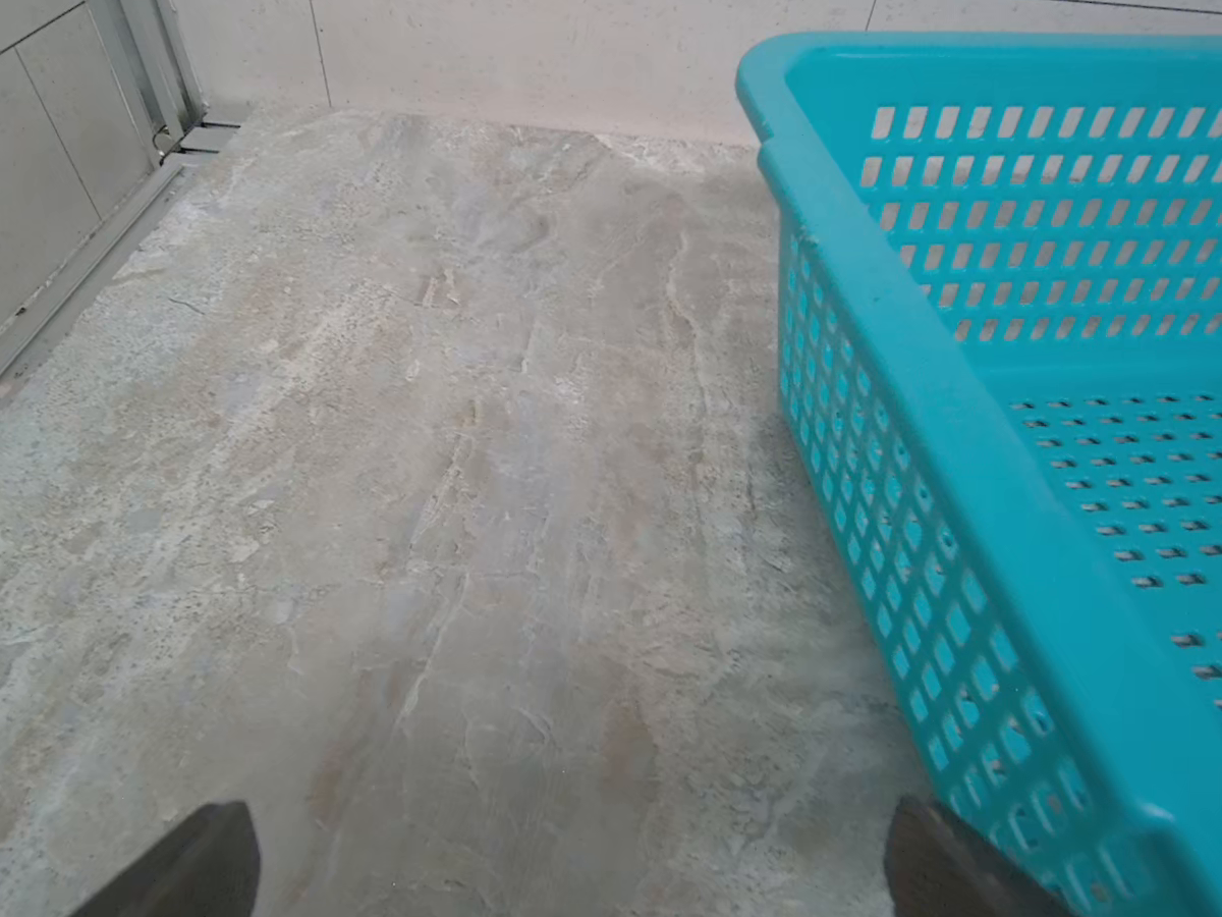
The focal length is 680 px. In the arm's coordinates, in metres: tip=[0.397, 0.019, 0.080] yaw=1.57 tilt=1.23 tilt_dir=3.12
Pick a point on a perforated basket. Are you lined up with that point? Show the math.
Perforated basket: pixel (1183, 340)
Where the gripper would land, going straight down: (574, 913)
Offset right in the image ~ 0.231 m
Offset up in the image ~ 0.168 m
Image right, in the arm's axes = (cos(yaw), sin(yaw)) = (cos(1.57), sin(1.57)) = (0.001, 1.000)
Image up, in the arm's axes = (-sin(yaw), cos(yaw)) = (-1.000, 0.001)
Move = offset right * image right + offset up * image up = 0.231 * (0.001, 1.000) + 0.168 * (-1.000, 0.001) = (-0.168, 0.231) m
Goal = tip + move = (0.397, 0.019) + (-0.168, 0.231) = (0.229, 0.250) m
Distance to move = sqrt((-0.168)**2 + 0.231**2) = 0.286 m
Lined up (within 0.02 m)? 0.286 >= 0.02, so no
